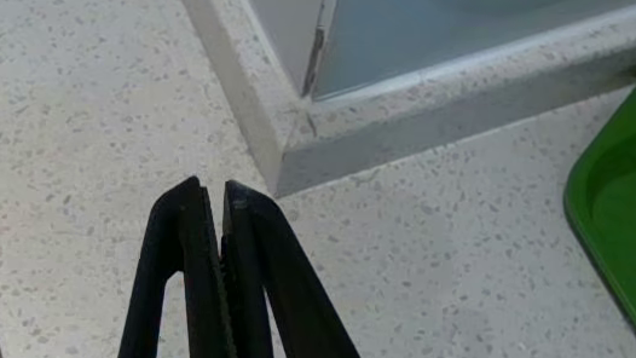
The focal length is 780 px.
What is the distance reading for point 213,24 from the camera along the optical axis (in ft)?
1.165

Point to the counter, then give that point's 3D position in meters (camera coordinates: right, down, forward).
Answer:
[93, 36], at (-0.111, -0.071, 0.379)

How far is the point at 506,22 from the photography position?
0.353 metres

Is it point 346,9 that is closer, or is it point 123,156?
point 346,9

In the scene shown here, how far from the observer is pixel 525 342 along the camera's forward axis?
33.4 centimetres

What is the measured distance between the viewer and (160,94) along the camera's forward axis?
1.202 feet

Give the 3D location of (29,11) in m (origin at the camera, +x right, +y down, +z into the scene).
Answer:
(-0.147, -0.087, 0.384)

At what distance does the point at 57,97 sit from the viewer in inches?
14.10

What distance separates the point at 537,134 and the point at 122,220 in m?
0.192

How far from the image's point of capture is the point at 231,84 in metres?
0.355

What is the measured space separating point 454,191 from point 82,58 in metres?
0.184

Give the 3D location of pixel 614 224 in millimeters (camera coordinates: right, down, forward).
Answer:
(122, 20, 365)

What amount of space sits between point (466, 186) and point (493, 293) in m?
0.050

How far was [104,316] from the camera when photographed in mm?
308

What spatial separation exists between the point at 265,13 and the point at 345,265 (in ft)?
0.362

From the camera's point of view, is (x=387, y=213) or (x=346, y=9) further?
(x=387, y=213)

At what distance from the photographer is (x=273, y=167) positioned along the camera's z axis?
13.21 inches
